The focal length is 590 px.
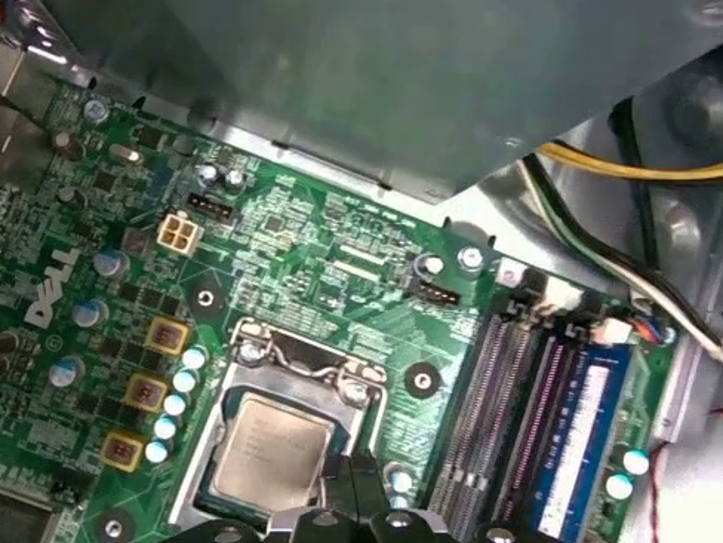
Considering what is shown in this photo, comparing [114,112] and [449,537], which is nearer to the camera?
[449,537]

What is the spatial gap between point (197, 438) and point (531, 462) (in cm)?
10.5

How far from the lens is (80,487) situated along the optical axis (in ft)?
0.578

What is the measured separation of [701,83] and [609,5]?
0.606 ft

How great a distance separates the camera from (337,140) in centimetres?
17.7

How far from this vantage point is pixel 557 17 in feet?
0.281

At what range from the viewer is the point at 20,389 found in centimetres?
17.5

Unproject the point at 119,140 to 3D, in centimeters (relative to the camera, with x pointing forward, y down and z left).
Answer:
(18.5, -4.3, 7.9)

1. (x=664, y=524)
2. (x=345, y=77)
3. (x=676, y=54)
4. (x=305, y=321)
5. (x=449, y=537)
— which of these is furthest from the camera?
(x=664, y=524)

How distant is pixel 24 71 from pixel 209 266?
7.9 centimetres

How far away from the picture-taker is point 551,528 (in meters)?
0.177

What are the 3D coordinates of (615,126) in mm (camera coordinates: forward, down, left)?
(223, -54, -95)

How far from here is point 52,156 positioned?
180 millimetres

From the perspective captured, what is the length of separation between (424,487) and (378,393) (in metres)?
0.034

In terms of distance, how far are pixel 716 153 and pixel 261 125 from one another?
0.174 m

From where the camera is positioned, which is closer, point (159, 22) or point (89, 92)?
point (159, 22)

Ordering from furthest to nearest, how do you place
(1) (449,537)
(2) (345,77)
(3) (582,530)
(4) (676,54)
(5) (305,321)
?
1. (5) (305,321)
2. (3) (582,530)
3. (2) (345,77)
4. (1) (449,537)
5. (4) (676,54)

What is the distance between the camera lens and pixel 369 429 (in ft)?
0.627

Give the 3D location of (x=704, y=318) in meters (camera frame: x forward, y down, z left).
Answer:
(0.222, 0.017, -0.124)

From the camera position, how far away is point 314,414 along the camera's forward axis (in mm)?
185

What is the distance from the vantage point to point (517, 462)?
0.192m

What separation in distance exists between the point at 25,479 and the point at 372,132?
0.148 meters

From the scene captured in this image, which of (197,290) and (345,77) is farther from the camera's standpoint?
(197,290)
